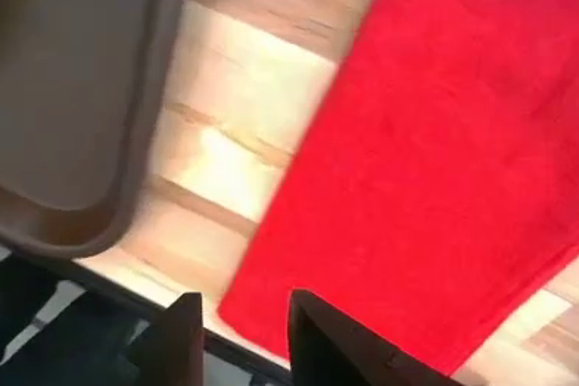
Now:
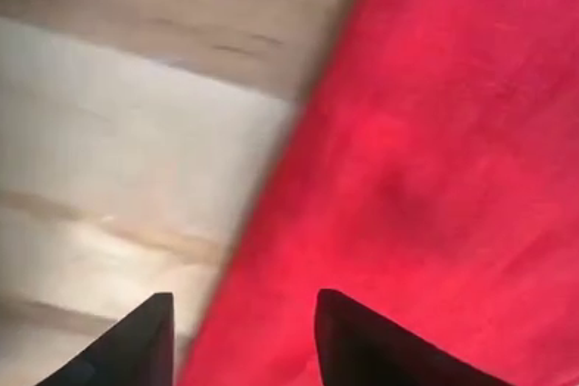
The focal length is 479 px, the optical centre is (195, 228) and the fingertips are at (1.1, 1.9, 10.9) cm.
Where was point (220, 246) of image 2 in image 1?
[286, 155]
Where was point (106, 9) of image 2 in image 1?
[247, 3]
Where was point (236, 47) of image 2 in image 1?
[306, 28]
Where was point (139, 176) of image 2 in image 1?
[249, 101]
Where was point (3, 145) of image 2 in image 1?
[180, 72]
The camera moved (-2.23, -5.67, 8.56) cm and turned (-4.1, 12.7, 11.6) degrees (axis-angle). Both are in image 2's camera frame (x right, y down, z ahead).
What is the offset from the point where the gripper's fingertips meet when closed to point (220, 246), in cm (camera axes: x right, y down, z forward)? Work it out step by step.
Match in image 1: (286, 155)
Lens distortion: small
Without the rotation = (286, 155) rotated by (4.1, -12.7, -11.6) degrees = (160, 115)
Shift in y = 115 - 246 = -131 px
Pixels from centre = 115 - 228 = -113 px
Depth = (focal length * move down - pixels from centre * move ahead) / shift = (479 * (-5.67) - (-113) * 8.56) / (-131) = (-2715.93 - (-967.28)) / (-131) = -1748.65 / (-131) = 13.3 cm
Right of the camera = (x - centre x) * depth / focal length = (220 - 195) * 13.3 / 479 = 0.7 cm
Down from the camera = (y - centre y) * depth / focal length = (246 - 228) * 13.3 / 479 = 0.5 cm
Offset = (right, down, depth) - fingertips = (0.7, 0.5, 13.3) - (1.1, 1.9, 10.9) = (-0.4, -1.4, 2.4) cm
Between the fingers? no
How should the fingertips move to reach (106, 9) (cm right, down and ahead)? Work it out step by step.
Match in image 1: (247, 3)
Lens distortion: small
Without the rotation = (247, 3) rotated by (4.1, -12.7, -11.6) degrees = (89, -38)
Shift in y = -38 - 9 = -47 px
Pixels from centre = -38 - 228 = -266 px
Depth = (focal length * move down - pixels from centre * move ahead) / shift = (479 * (-5.67) - (-266) * 8.56) / (-47) = (-2715.93 - (-2276.96)) / (-47) = -438.97 / (-47) = 9.3 cm
Right of the camera = (x - centre x) * depth / focal length = (106 - 195) * 9.3 / 479 = -1.7 cm
Down from the camera = (y - centre y) * depth / focal length = (9 - 228) * 9.3 / 479 = -4.3 cm
Offset = (right, down, depth) - fingertips = (-1.7, -4.3, 9.3) - (1.1, 1.9, 10.9) = (-2.8, -6.2, -1.6) cm
Between the fingers? no
